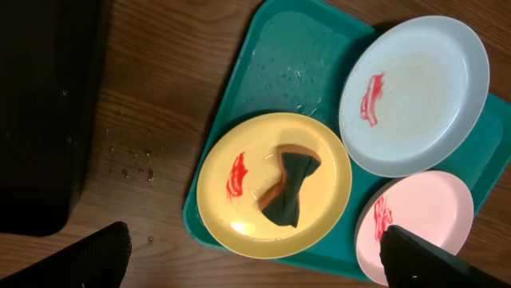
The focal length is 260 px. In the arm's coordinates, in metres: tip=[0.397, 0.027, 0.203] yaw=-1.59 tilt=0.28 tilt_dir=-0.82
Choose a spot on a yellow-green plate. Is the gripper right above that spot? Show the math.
Yellow-green plate: pixel (236, 223)
Where the gripper would land: (218, 128)
Error right in the image ≈ 0.019 m
Error up in the image ≈ -0.123 m
Image right, in the arm's axes = (cos(yaw), sin(yaw)) = (cos(-1.59), sin(-1.59)) = (-0.019, -1.000)
Image up, in the arm's axes = (-sin(yaw), cos(yaw)) = (1.000, -0.019)
Move = error right × image right + error up × image up = 0.019 × (-0.019, -1.000) + (-0.123) × (1.000, -0.019) = (-0.123, -0.017) m
New position = tip + move = (0.397, 0.027) + (-0.123, -0.017) = (0.274, 0.010) m
Length of the move = √((-0.123)² + (-0.017)²) = 0.124 m
Lined up (within 0.02 m)? 0.124 ≥ 0.02, so no
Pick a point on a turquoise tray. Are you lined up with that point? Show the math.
Turquoise tray: pixel (307, 41)
Where the gripper would land: (218, 128)
Error right in the image ≈ 0.100 m
Error up in the image ≈ 0.094 m
Image right, in the arm's axes = (cos(yaw), sin(yaw)) = (cos(-1.59), sin(-1.59)) = (-0.019, -1.000)
Image up, in the arm's axes = (-sin(yaw), cos(yaw)) = (1.000, -0.019)
Move = error right × image right + error up × image up = 0.100 × (-0.019, -1.000) + 0.094 × (1.000, -0.019) = (0.092, -0.102) m
New position = tip + move = (0.397, 0.027) + (0.092, -0.102) = (0.489, -0.075) m
Length of the move = √(0.092² + (-0.102)²) = 0.137 m
Lined up (within 0.02 m)? 0.137 ≥ 0.02, so no
